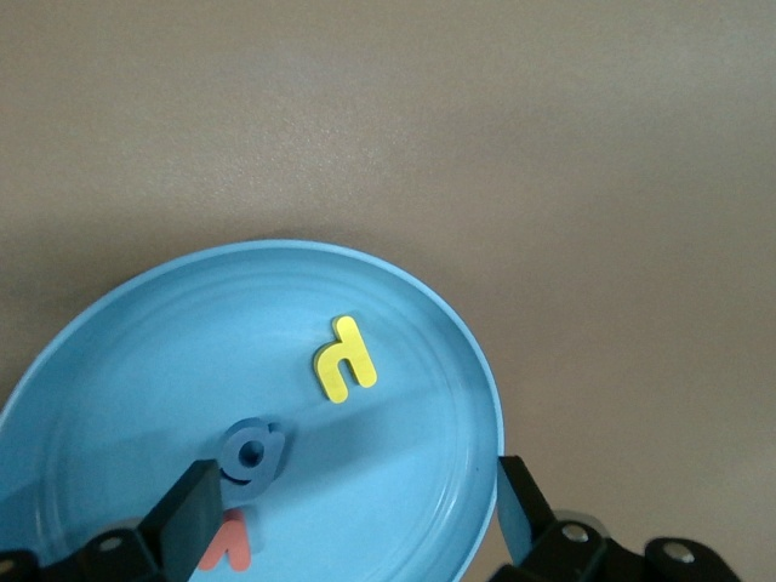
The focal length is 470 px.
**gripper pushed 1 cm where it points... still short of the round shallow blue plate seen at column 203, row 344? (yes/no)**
Yes

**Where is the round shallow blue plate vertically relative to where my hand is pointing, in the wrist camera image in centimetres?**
Up: 4 cm

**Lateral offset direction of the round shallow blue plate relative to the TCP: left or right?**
Left

